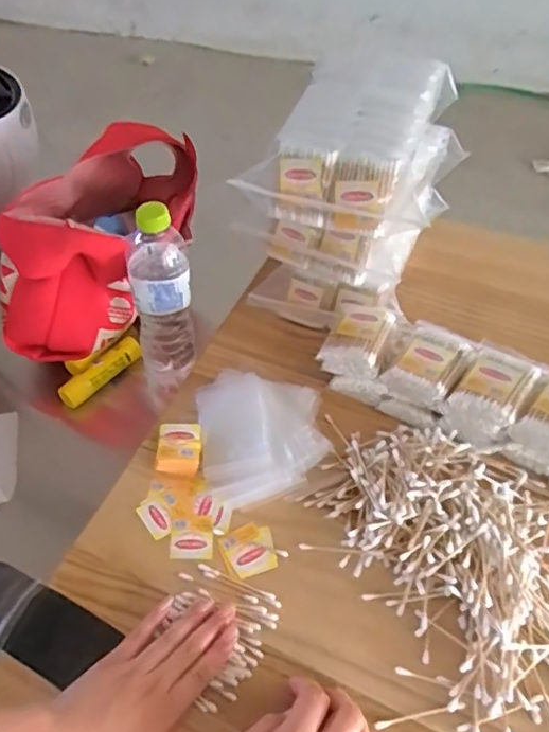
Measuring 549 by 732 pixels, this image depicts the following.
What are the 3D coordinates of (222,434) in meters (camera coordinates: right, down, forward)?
(-0.055, 0.072, 0.605)

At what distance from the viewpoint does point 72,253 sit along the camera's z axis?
63.5cm

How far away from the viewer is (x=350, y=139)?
0.57 m

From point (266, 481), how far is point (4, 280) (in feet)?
1.22

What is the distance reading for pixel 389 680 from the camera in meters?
0.47

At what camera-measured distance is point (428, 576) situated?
522mm

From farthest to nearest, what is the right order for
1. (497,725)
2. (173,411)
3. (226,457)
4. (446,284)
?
(446,284)
(173,411)
(226,457)
(497,725)

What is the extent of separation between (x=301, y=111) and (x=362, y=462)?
33.2cm

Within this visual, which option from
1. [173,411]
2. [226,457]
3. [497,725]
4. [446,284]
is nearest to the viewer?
[497,725]

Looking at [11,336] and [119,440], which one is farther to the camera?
[119,440]

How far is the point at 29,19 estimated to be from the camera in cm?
241.0

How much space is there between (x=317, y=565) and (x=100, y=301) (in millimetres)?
372

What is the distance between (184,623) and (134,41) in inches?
89.33

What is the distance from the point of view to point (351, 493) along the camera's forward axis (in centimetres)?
57.3

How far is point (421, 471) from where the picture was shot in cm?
57.0

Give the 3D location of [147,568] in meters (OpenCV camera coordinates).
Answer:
(-0.115, 0.184, 0.524)

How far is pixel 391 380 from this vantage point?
614 mm

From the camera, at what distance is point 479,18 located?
225.7cm

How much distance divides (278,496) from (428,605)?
0.517 ft

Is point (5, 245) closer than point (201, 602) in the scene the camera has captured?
No

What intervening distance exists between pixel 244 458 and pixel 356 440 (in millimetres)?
112

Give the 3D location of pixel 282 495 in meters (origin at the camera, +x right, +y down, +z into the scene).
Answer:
(0.005, 0.125, 0.573)

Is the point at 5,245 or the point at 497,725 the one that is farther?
the point at 5,245
